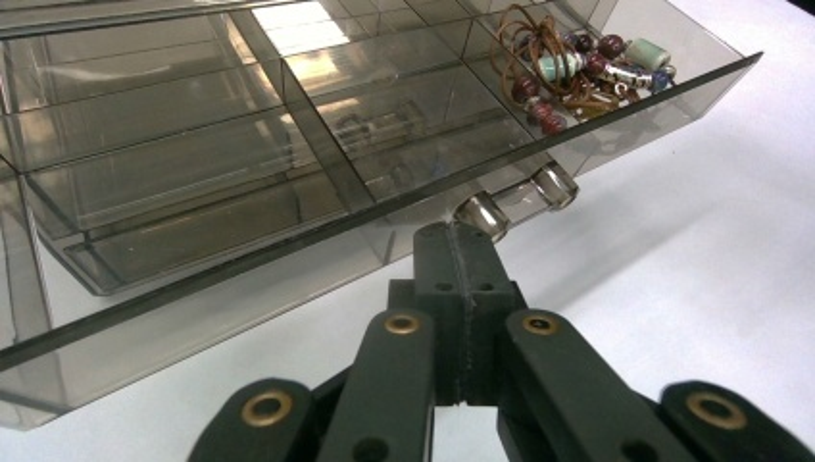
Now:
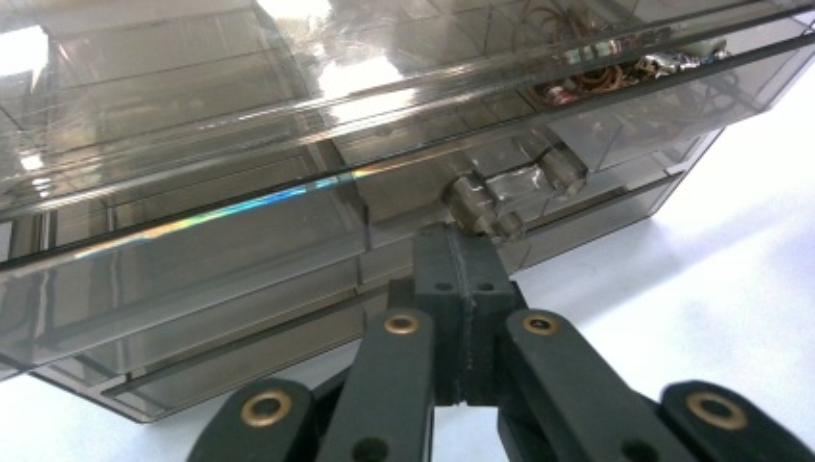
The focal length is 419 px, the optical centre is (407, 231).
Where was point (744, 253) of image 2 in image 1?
[614, 168]
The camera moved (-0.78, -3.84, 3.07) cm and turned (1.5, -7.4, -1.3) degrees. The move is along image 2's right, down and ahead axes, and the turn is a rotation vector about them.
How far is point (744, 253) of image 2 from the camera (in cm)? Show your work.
Same point in image 1: (614, 168)
Lens distortion: small
Corrected for the turn = (614, 168) rotated by (-1.5, 7.4, 1.3) degrees = (687, 180)
Disparity in y = 180 - 253 = -73 px
Pixels from centre = 180 - 231 = -51 px
Depth = (focal length × move down - pixels from centre × move ahead) / disparity = (419 × (-3.84) - (-51) × 3.07) / (-73) = (-1608.96 - (-156.57)) / (-73) = -1452.39 / (-73) = 19.9 cm
